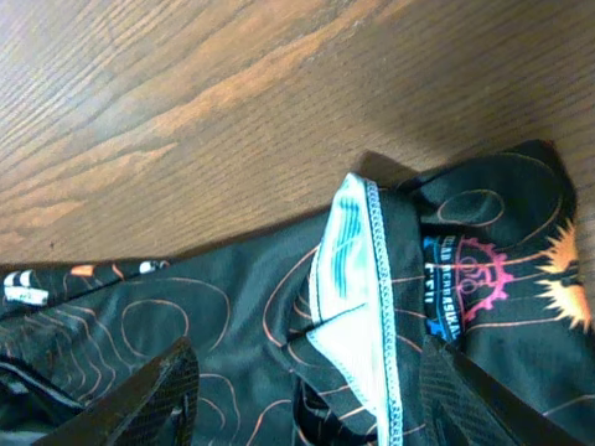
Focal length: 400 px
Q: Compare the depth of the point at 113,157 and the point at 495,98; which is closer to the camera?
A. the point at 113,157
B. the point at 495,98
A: B. the point at 495,98
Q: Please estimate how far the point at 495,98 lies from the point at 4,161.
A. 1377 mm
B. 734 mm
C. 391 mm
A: C. 391 mm
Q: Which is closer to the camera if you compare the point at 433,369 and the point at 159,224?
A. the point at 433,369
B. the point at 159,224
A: A. the point at 433,369
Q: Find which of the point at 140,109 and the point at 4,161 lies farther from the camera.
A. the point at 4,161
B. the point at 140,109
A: A. the point at 4,161
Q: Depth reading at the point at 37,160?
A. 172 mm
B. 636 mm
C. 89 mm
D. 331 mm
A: D. 331 mm
